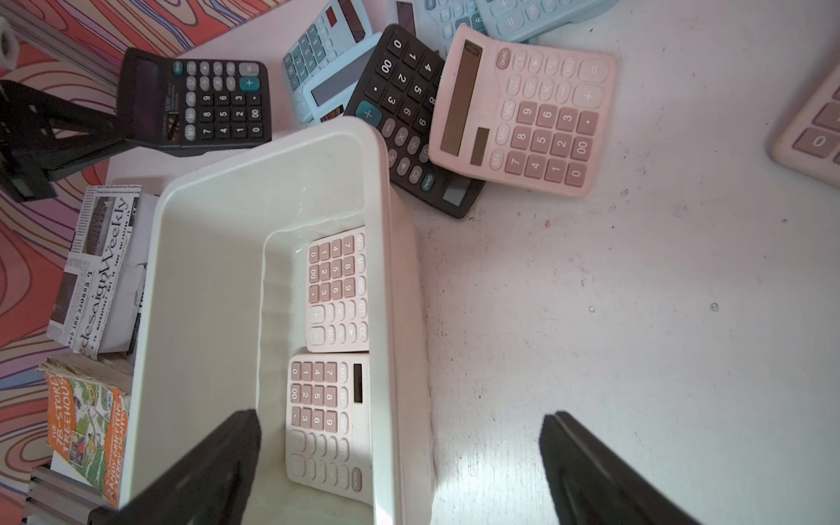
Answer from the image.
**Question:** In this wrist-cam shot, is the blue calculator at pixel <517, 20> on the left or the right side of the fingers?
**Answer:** Right

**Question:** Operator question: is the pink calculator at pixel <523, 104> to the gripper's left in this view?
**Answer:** No

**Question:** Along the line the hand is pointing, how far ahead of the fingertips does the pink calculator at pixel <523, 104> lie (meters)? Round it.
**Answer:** Approx. 0.23 meters

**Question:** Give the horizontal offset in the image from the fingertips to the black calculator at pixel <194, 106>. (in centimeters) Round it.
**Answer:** Left 23 centimeters

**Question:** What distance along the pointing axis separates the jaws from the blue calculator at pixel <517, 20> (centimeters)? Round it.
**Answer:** Approx. 29 centimeters

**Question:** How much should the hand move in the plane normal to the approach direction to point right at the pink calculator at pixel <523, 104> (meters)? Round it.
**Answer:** Right 0.10 meters and up 0.09 meters

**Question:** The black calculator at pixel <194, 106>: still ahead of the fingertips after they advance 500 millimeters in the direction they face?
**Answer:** No

